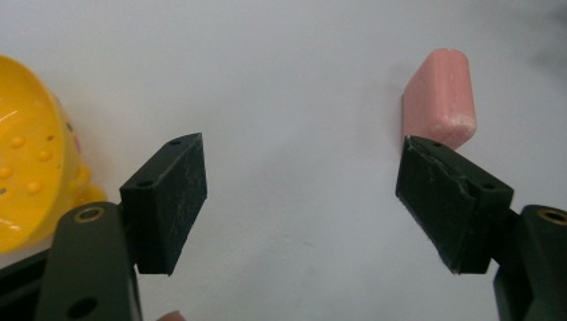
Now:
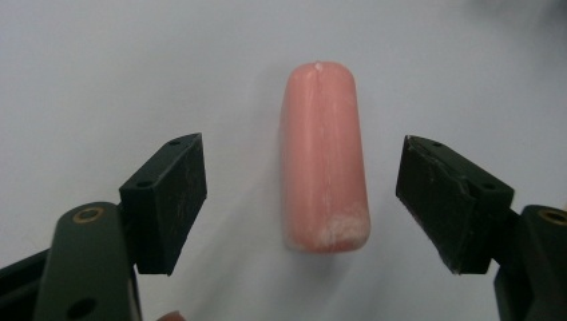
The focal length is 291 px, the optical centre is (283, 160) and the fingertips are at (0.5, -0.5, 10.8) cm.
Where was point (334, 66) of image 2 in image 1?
[458, 51]
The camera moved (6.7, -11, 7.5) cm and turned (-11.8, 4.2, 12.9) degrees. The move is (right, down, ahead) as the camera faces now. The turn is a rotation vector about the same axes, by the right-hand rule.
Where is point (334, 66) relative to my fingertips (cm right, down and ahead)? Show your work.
Same point in image 1: (458, 51)
Lens distortion: small
Without the rotation = (458, 51) rotated by (11.8, -4.2, -12.9) degrees = (412, -56)
Disparity in y = -56 - 66 = -122 px
Pixels from centre = -56 - 160 = -216 px
Depth = (focal length * move down - pixels from centre * move ahead) / disparity = (291 * (-11) - (-216) * 7.5) / (-122) = (-3201 - (-1620)) / (-122) = -1581 / (-122) = 13.0 cm
Right of the camera = (x - centre x) * depth / focal length = (334 - 283) * 13.0 / 291 = 2.3 cm
Down from the camera = (y - centre y) * depth / focal length = (66 - 160) * 13.0 / 291 = -4.2 cm
From the fingertips = (right, down, depth) - fingertips = (2.3, -4.2, 13.0) - (0.5, -0.5, 10.8) = (1.8, -3.7, 2.2) cm
Between the fingers? no
